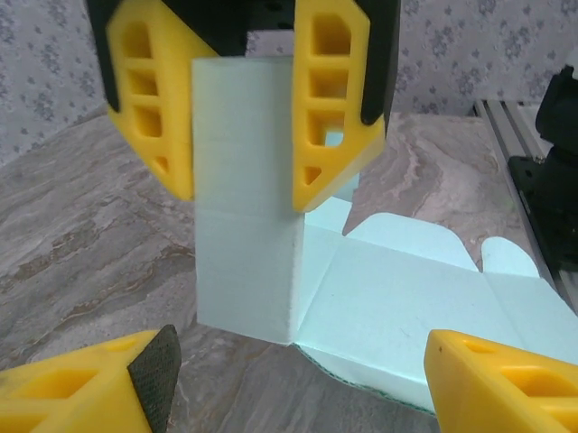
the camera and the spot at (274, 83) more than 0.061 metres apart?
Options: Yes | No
Yes
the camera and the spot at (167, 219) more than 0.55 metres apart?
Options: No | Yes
No
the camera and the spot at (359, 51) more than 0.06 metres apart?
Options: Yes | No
Yes
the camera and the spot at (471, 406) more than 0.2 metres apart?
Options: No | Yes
No
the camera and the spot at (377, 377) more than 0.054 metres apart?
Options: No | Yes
Yes
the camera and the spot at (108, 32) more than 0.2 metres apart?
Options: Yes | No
No
